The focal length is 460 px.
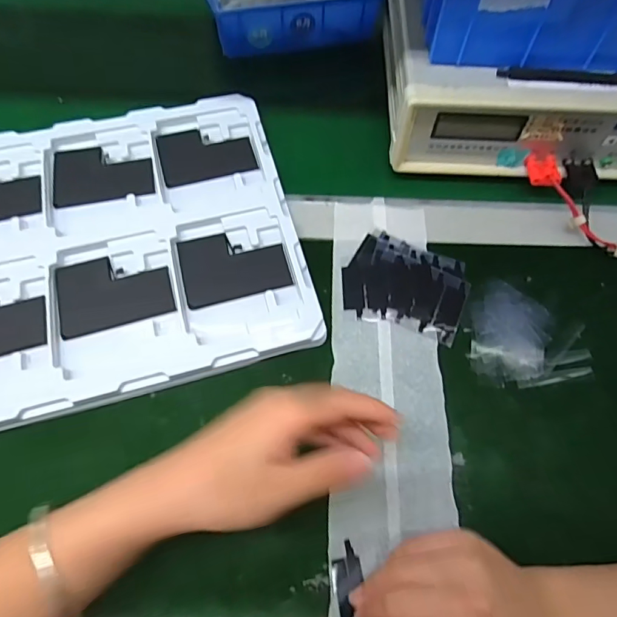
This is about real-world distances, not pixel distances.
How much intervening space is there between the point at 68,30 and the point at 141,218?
1.986 ft

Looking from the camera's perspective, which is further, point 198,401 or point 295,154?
point 295,154

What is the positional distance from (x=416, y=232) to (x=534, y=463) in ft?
0.71

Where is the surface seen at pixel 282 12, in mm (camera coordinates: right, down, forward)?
(-29, -326, 487)

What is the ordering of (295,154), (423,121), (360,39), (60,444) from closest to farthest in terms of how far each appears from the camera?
(60,444), (423,121), (360,39), (295,154)

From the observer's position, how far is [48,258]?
15.52 inches

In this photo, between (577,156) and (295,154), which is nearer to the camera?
(577,156)

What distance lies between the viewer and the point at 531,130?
0.40 metres

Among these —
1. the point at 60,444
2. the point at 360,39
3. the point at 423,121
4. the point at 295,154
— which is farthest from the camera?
the point at 295,154

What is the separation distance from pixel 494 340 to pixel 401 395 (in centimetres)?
9.6

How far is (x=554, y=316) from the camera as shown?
396mm

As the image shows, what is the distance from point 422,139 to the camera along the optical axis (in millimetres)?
414

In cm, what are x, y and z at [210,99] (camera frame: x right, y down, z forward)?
(-10.1, -21.6, 46.5)

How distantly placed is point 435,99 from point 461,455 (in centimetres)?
28.7

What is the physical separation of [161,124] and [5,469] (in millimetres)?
328

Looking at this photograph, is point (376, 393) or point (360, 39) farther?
point (360, 39)

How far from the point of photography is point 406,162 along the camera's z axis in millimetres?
435

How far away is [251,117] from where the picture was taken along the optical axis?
0.46 meters

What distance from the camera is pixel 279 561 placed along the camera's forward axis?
323mm

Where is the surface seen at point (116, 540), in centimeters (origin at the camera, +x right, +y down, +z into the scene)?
(-9.6, 11.6, 24.2)

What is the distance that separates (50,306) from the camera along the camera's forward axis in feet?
1.25

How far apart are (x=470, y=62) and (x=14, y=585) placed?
0.46 m

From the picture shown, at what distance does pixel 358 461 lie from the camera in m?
0.24
